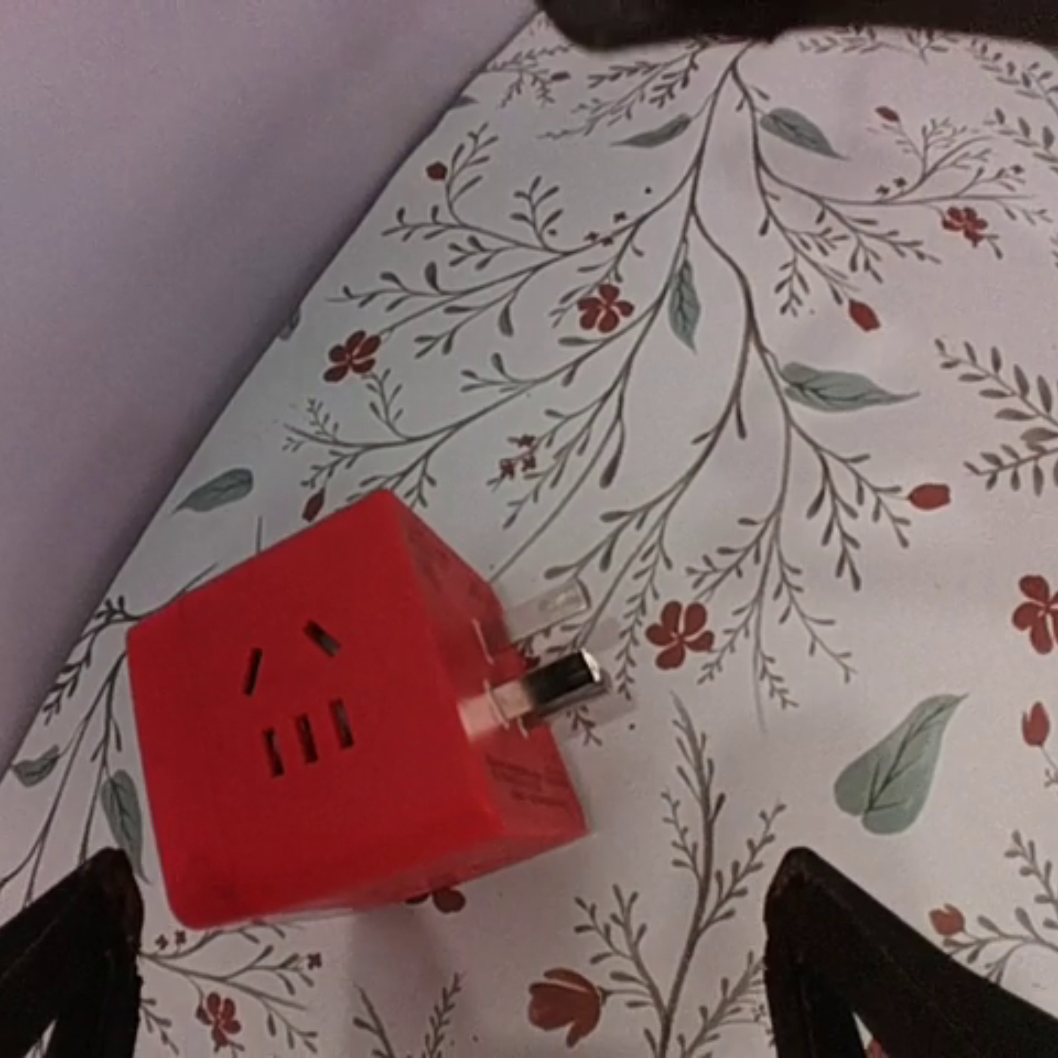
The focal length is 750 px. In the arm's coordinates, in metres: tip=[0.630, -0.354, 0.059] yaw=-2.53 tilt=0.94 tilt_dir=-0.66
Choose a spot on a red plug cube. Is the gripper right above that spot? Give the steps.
Red plug cube: at (318, 776)
Going straight down, the gripper lands at: (556, 888)
Error right in the picture ≈ -0.020 m
Error up in the picture ≈ 0.018 m
Picture right, in the arm's axes = (cos(yaw), sin(yaw)) = (cos(-2.53), sin(-2.53)) = (-0.819, -0.574)
Picture up, in the arm's axes = (-sin(yaw), cos(yaw)) = (0.574, -0.819)
Move = error right × picture right + error up × picture up = -0.020 × (-0.819, -0.574) + 0.018 × (0.574, -0.819) = (0.027, -0.003) m
New position = tip + move = (0.630, -0.354) + (0.027, -0.003) = (0.657, -0.357) m
Distance to move = √(0.027² + (-0.003)²) = 0.027 m
Lined up (within 0.02 m)? 0.027 ≥ 0.02, so no
